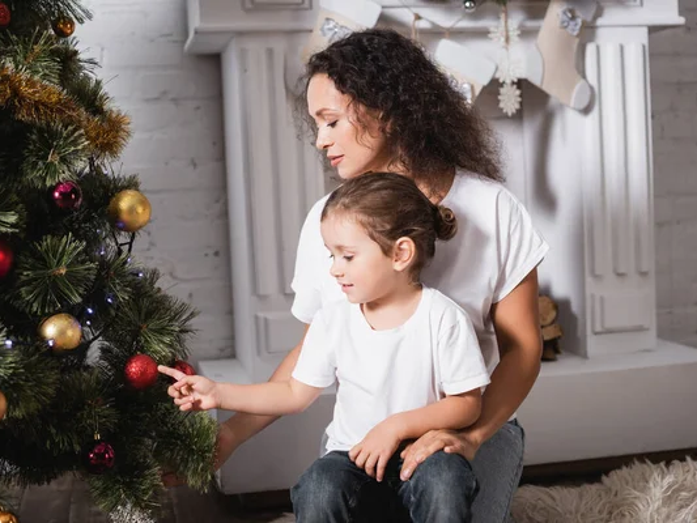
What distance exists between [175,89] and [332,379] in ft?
4.22

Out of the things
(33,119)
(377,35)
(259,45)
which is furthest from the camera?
(259,45)

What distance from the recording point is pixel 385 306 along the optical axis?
136 centimetres

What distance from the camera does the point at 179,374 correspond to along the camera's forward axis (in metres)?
1.38

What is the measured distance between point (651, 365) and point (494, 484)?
41.3 inches

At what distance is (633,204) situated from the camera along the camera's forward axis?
2423 millimetres

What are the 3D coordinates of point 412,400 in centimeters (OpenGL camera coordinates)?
(9, -20, -133)

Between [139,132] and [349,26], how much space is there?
2.08 feet

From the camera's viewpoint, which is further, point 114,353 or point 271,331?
point 271,331

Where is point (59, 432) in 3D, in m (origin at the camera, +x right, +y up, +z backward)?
(-0.41, -0.24, -1.34)

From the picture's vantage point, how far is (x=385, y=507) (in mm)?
1327

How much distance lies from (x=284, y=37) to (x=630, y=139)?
3.01 ft

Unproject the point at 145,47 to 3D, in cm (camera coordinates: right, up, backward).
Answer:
(-53, 55, -243)

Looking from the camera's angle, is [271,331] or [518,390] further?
[271,331]

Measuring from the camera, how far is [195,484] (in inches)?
56.2

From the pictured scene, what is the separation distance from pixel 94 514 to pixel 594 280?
4.43 ft

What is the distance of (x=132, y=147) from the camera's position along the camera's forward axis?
2.43m

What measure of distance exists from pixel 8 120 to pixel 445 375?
0.72 meters

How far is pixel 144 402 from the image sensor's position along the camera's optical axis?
1.46 metres

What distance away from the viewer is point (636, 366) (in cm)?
232

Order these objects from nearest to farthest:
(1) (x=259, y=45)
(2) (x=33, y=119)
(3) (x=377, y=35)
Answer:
(2) (x=33, y=119) → (3) (x=377, y=35) → (1) (x=259, y=45)

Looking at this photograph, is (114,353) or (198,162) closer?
(114,353)

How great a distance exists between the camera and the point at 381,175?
1.33 meters
